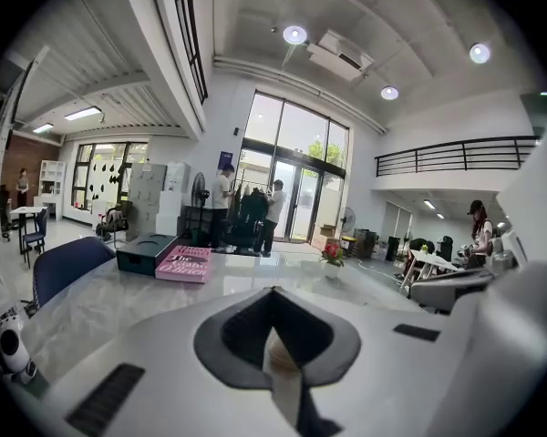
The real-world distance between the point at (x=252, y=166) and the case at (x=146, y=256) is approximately 356 cm.
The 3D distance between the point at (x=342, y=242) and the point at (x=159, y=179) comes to 493 cm.
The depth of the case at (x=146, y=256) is 33 cm.
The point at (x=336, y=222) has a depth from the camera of 446 cm.
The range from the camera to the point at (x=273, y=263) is 65 cm.
